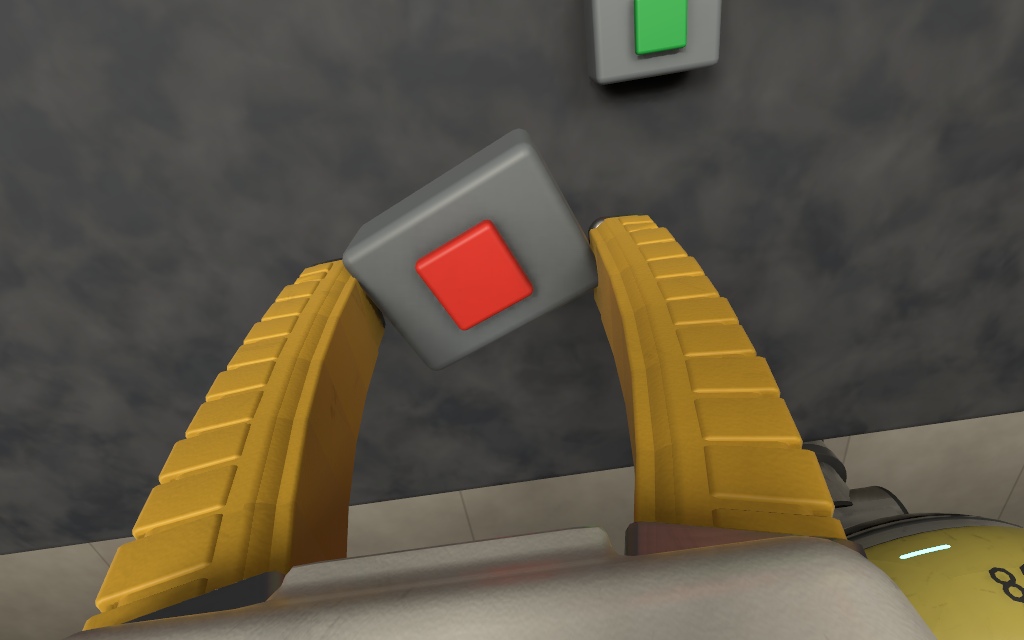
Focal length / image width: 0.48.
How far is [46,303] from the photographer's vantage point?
1.155ft

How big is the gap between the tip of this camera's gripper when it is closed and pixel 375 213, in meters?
0.191

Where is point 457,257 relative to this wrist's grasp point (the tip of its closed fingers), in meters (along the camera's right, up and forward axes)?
(-0.006, 0.005, -0.025)

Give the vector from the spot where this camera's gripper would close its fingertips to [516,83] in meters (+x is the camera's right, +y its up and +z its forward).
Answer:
(0.012, 0.125, 0.130)

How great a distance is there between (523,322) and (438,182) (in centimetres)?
5.0

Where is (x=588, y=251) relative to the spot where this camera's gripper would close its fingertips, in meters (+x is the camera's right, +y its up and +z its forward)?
(0.032, 0.008, -0.016)

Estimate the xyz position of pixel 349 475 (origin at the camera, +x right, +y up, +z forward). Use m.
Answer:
(-0.036, -0.035, 0.114)

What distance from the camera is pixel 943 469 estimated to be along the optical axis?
1.636m

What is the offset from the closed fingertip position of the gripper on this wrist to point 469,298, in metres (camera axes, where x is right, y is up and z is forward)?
(-0.003, -0.006, -0.018)

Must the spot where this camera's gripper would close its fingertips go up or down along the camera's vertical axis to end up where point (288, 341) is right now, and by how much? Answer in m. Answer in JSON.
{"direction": "down", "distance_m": 0.018}

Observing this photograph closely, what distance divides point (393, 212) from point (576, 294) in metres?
0.062

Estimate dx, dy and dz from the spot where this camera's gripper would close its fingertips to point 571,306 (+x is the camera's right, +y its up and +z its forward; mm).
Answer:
(53, -3, 204)

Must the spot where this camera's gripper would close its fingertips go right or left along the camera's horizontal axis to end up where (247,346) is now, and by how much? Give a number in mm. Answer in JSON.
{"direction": "left", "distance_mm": 52}

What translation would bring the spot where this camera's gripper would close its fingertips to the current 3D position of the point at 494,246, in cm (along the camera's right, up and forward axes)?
(0.5, 0.8, -2.6)

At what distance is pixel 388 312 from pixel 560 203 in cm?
6.2

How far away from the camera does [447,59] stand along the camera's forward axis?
290 mm

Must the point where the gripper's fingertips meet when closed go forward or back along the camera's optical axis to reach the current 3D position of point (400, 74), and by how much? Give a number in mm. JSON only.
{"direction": "forward", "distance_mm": 125}

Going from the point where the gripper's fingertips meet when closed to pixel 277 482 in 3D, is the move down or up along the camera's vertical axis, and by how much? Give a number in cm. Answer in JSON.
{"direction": "down", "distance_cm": 3.9}

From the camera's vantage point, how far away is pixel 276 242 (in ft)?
1.109

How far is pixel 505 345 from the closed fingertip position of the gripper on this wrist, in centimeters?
22.1
